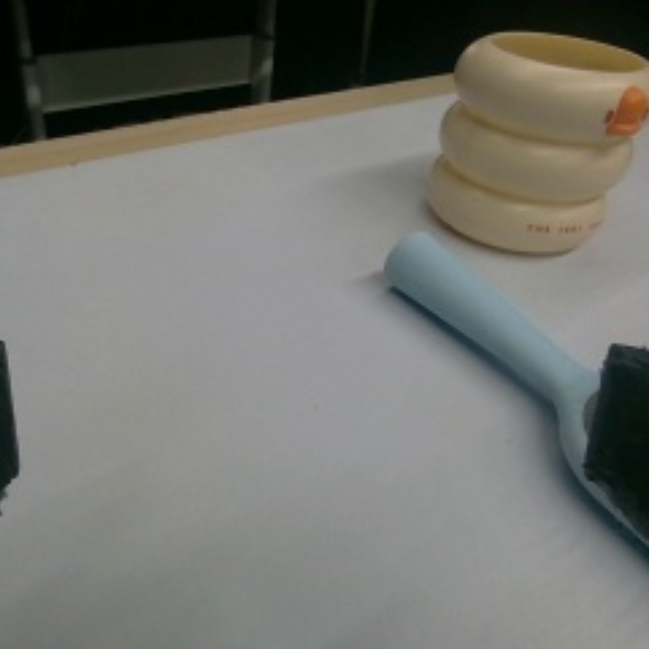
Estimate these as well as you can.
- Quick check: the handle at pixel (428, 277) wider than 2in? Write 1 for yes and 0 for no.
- 0
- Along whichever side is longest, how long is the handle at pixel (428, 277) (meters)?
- I'd put the handle at pixel (428, 277) at 0.103m.
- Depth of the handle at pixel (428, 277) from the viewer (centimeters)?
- Estimated at 27.5cm.
